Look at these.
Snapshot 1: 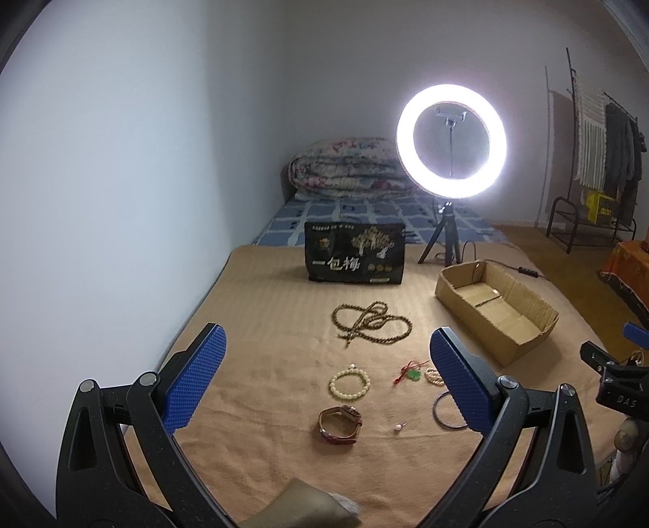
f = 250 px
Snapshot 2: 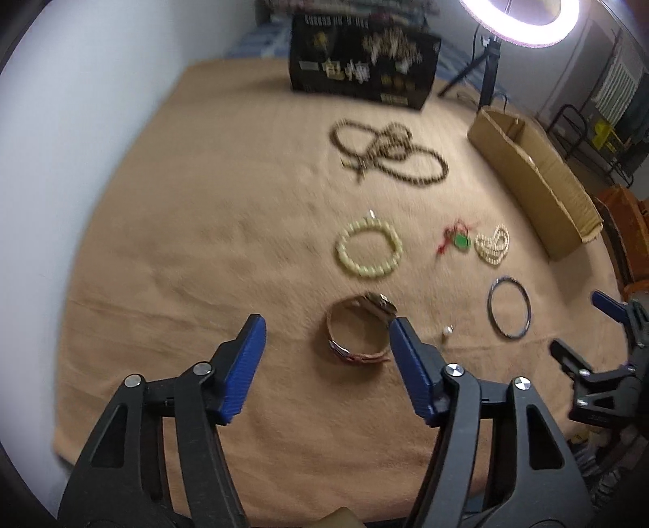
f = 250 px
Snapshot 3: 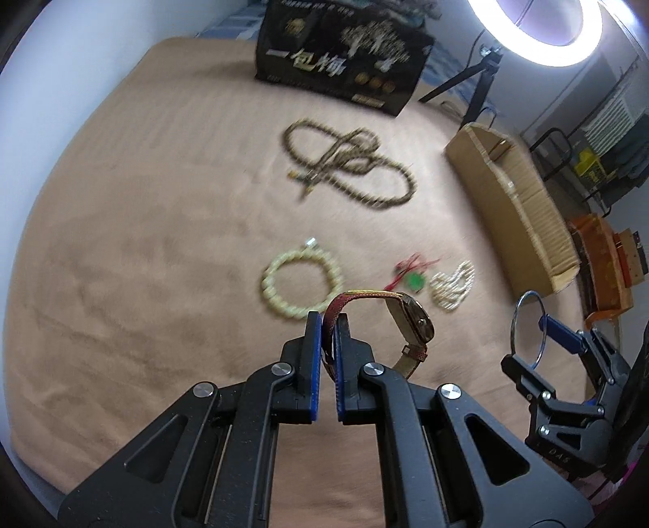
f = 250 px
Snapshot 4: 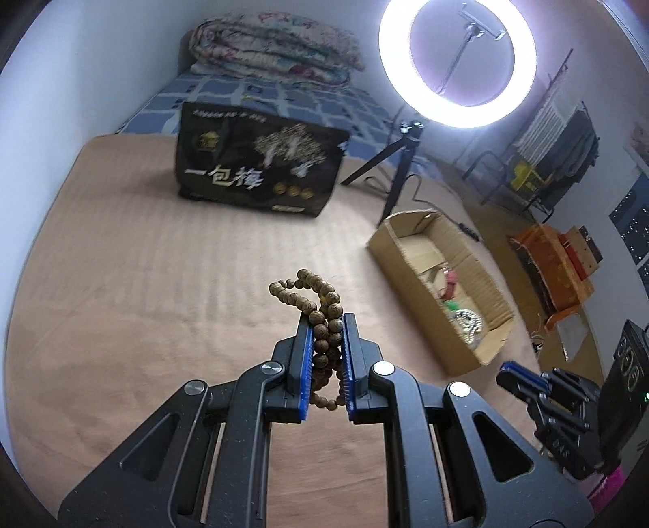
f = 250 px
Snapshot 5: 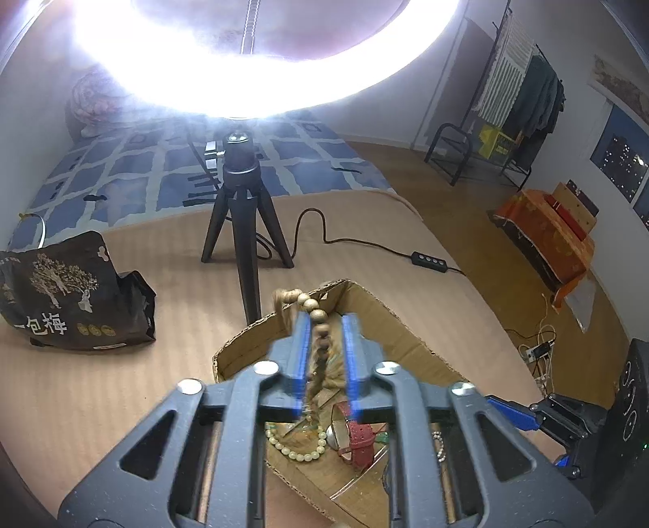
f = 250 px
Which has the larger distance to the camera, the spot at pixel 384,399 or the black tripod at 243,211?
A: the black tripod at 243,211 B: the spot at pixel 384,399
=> A
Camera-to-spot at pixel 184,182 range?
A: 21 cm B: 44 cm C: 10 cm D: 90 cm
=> B
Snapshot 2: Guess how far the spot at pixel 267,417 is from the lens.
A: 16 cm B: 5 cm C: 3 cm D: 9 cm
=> A
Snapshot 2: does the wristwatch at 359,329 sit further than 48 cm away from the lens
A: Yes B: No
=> B
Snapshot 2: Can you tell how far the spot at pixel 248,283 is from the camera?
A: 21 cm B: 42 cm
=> A
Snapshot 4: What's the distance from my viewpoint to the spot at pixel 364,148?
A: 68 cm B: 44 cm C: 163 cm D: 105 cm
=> A
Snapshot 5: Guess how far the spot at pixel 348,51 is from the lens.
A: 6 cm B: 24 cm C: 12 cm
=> C
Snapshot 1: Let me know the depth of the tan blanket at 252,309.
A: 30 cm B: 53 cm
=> B
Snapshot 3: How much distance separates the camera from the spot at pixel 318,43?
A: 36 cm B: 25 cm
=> B
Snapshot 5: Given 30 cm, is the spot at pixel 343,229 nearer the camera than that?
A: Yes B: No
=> B
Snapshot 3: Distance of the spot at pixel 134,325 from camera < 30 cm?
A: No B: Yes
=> B
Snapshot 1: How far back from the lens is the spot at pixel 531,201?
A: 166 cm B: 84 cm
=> A
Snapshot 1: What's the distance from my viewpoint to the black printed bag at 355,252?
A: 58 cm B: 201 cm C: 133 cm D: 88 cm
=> A
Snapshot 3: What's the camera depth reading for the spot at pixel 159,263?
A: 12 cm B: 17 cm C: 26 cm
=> B
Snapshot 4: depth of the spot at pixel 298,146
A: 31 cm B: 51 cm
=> A
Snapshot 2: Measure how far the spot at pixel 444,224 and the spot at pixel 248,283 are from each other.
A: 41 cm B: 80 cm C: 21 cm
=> C
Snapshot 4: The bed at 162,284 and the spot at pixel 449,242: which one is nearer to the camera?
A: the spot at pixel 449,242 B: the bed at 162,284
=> B
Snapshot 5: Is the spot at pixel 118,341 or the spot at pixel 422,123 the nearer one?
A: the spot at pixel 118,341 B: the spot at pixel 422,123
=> A
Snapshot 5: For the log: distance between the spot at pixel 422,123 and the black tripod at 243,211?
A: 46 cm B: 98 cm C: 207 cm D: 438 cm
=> C
